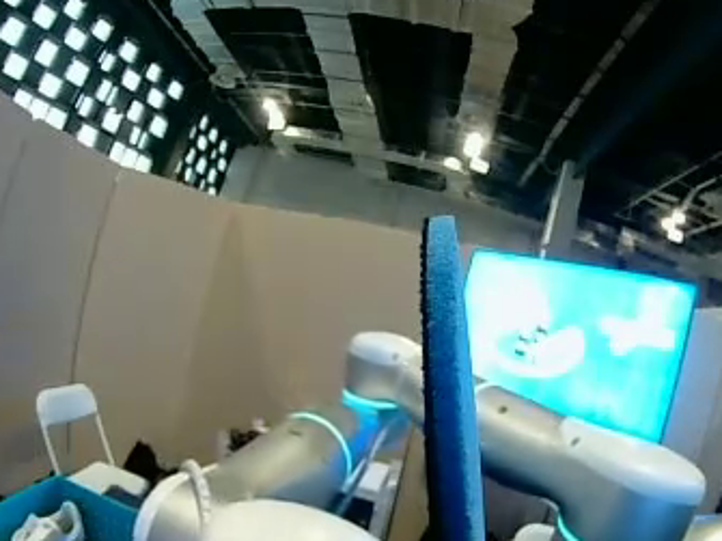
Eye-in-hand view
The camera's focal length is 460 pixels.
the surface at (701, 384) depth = 188.9 centimetres.
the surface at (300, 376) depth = 254.7 centimetres.
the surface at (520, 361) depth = 184.5 centimetres.
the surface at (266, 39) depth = 667.1 centimetres.
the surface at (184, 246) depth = 270.1 centimetres.
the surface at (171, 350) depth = 267.0 centimetres.
